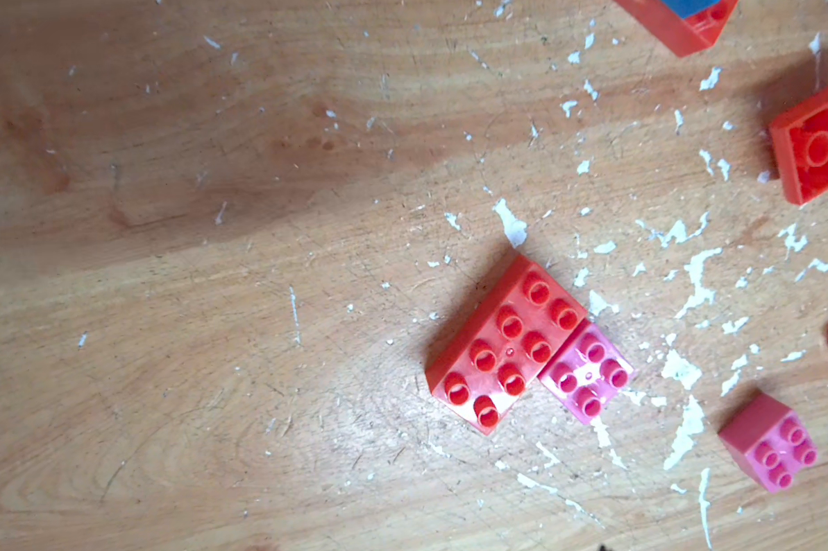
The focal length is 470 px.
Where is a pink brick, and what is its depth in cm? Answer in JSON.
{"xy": [767, 439], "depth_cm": 22.4}
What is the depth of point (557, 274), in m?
0.201
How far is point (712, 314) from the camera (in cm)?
22.3
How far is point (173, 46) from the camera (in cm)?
15.3
